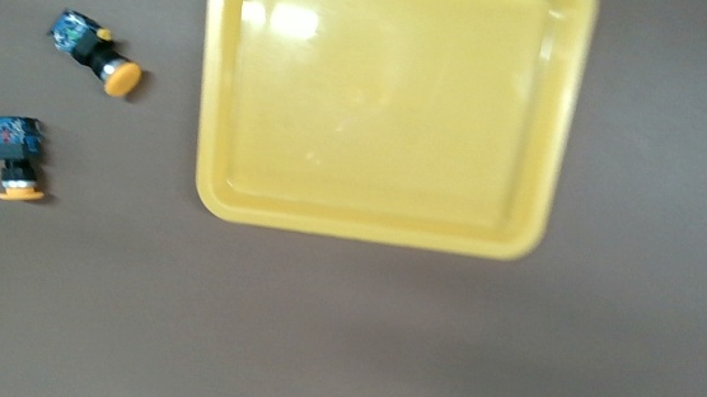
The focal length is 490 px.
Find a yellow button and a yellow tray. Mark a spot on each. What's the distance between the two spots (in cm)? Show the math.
Yellow button: pixel (120, 84), depth ≈ 45.1 cm
Yellow tray: pixel (391, 78), depth ≈ 46.7 cm
Difference across the image ≈ 25.2 cm
Depth difference = 46.7 - 45.1 = 1.6 cm
Straight-line distance = sqrt(difference across the image^2 + depth difference^2) = sqrt(25.2^2 + 1.6^2) = 25.3 cm
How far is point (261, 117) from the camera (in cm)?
48.0
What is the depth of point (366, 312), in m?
0.524
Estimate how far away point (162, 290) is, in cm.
52.6
